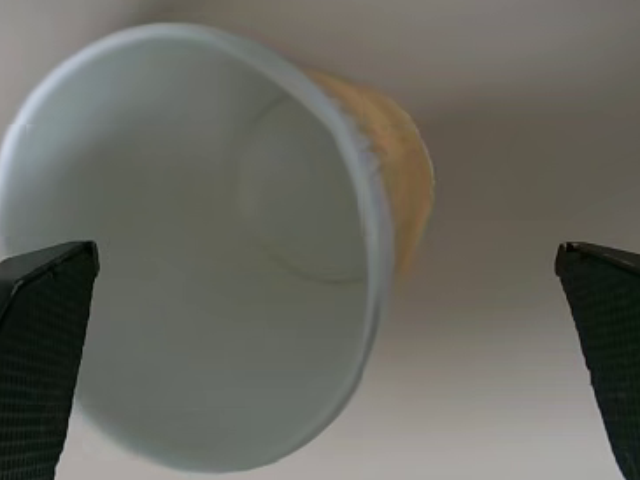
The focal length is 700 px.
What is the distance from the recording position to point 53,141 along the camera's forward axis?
121 mm

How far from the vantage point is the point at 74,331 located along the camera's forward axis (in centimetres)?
9.2

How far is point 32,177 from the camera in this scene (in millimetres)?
120

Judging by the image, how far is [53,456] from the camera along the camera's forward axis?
0.083 meters

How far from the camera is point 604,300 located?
9.7cm
